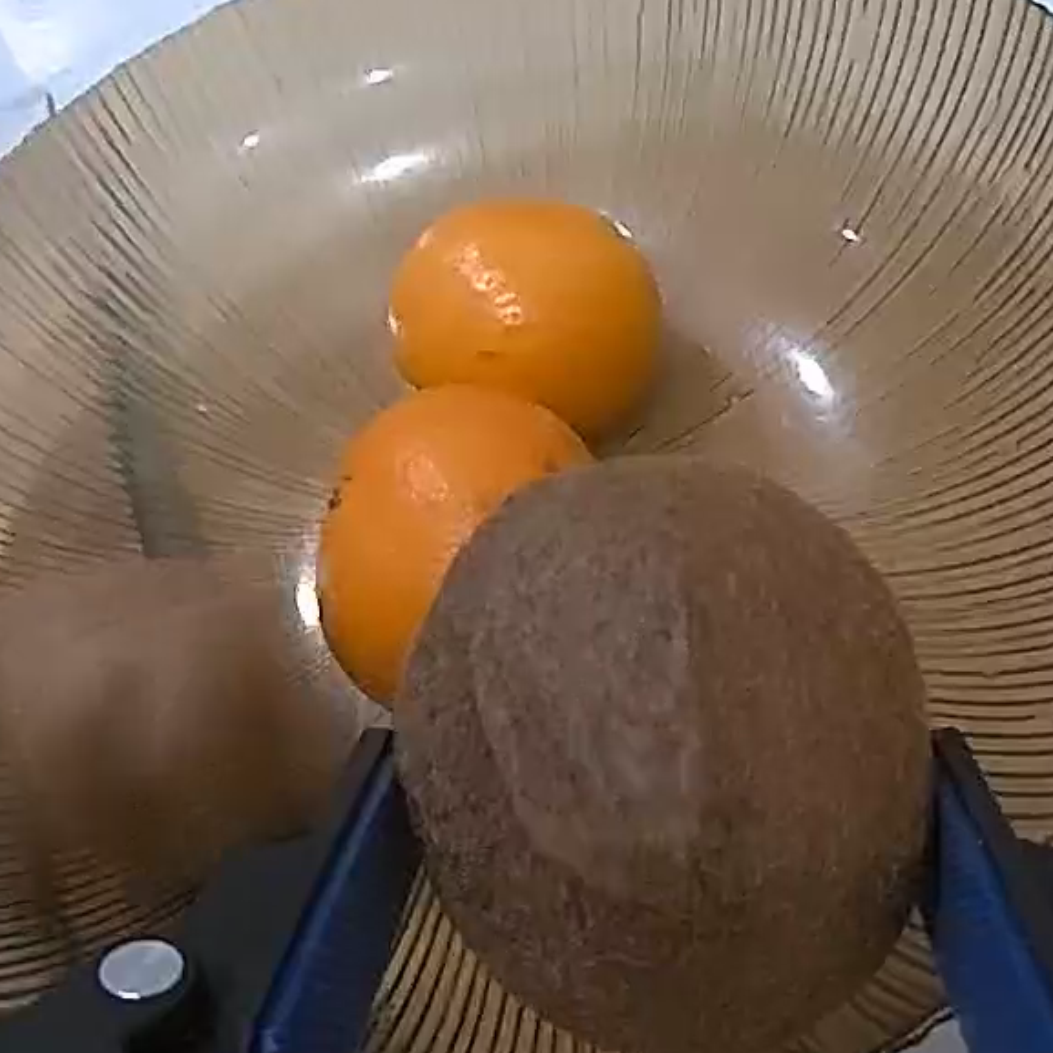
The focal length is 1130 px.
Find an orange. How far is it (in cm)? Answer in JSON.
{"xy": [535, 303], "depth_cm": 20.7}
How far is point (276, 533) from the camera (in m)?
0.233
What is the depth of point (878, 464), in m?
0.215
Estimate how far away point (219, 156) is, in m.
0.258
